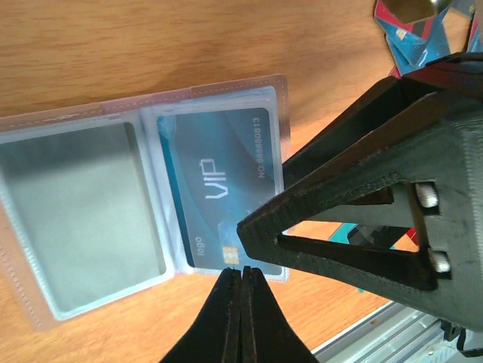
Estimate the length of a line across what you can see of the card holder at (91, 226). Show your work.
Real span ≈ 10.0 cm
Edges: (131, 98), (160, 283)
Apparent span = √((160 − 131)² + (283 − 98)²) = 187 px
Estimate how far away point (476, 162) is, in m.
0.065
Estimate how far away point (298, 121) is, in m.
0.188
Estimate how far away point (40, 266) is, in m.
0.135
